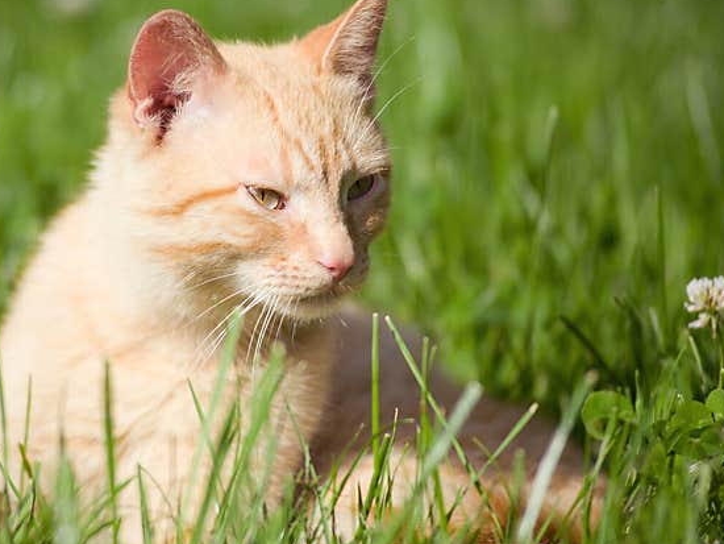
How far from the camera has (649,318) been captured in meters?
2.28

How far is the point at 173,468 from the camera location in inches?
70.5

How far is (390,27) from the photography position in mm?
3925

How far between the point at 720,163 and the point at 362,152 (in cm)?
154

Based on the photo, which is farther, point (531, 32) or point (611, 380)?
point (531, 32)

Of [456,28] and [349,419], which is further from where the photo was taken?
[456,28]

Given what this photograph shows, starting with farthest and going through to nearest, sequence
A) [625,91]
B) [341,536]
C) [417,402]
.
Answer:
1. [625,91]
2. [417,402]
3. [341,536]

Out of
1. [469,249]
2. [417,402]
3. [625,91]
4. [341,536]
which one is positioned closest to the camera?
[341,536]

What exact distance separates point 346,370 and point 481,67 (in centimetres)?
188

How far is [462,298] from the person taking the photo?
267cm

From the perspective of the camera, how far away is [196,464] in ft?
5.32

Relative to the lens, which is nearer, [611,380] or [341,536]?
[341,536]

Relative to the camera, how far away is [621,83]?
377cm

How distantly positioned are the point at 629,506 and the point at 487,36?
8.59 feet

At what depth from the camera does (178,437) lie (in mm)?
1831

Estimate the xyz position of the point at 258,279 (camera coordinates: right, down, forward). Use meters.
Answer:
(-0.16, 0.01, 1.78)

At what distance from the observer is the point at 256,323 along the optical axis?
1869 millimetres

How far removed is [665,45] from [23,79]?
2.16 meters

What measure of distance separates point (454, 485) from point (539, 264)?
87 cm

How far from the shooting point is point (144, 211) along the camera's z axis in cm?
181

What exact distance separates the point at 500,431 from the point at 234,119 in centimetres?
74

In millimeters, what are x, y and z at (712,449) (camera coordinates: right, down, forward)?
(556, 282, 1820)

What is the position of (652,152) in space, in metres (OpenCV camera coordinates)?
(0.83, -0.34, 3.30)
